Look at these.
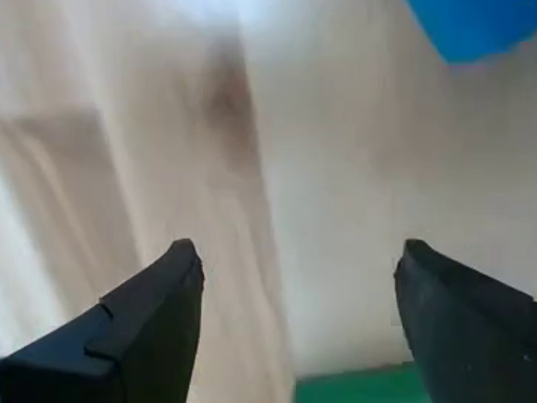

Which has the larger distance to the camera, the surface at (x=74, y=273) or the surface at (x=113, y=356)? The surface at (x=74, y=273)
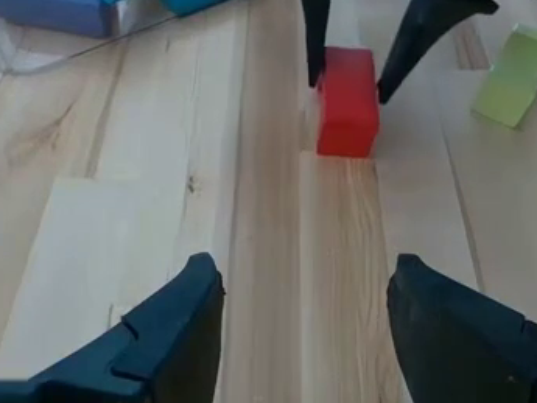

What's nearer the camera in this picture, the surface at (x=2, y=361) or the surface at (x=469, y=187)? The surface at (x=2, y=361)
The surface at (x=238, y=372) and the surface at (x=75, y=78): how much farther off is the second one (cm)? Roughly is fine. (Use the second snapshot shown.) 9 cm
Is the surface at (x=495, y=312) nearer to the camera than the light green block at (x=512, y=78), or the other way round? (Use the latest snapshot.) The surface at (x=495, y=312)
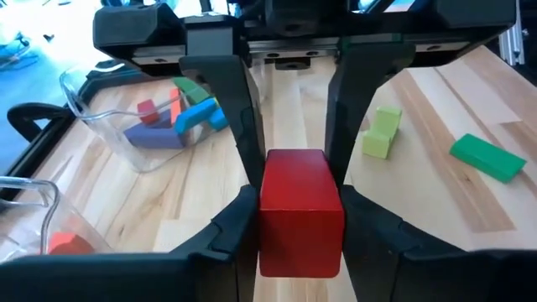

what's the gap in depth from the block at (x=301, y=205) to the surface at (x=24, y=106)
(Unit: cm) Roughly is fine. 36 cm
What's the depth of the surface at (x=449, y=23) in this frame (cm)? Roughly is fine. 11 cm
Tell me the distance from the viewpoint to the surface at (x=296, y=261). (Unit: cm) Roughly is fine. 10 cm
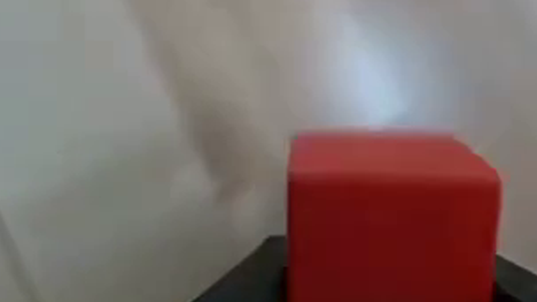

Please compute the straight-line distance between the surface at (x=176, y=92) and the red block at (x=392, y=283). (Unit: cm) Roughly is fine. 7 cm
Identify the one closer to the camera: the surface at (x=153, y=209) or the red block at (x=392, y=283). The red block at (x=392, y=283)
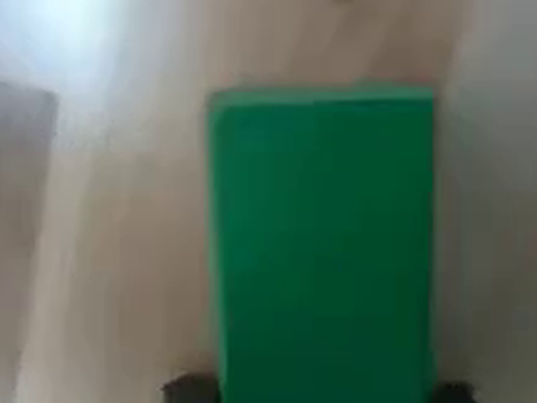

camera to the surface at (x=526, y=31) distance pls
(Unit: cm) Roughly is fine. 9 cm
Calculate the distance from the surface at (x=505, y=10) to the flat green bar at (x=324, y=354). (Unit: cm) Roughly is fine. 4 cm
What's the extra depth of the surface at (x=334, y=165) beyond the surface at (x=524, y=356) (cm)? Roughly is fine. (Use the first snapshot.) 6 cm
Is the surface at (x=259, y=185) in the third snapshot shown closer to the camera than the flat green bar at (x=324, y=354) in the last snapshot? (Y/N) N
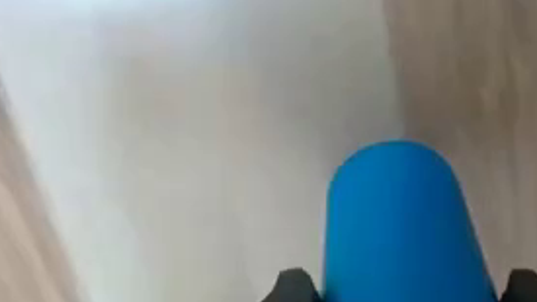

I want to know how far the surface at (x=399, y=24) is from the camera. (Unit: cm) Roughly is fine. 13 cm
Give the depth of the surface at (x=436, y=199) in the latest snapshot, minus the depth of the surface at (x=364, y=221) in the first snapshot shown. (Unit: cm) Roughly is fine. -3 cm
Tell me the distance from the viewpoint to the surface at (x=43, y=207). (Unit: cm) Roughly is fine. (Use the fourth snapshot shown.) 13 cm
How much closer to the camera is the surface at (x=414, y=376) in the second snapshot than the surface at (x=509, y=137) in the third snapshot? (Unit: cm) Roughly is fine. 22 cm
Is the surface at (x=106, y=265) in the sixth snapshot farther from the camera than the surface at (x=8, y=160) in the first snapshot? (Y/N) Y
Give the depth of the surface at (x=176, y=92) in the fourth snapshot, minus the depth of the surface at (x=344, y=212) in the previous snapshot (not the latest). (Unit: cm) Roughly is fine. 4 cm
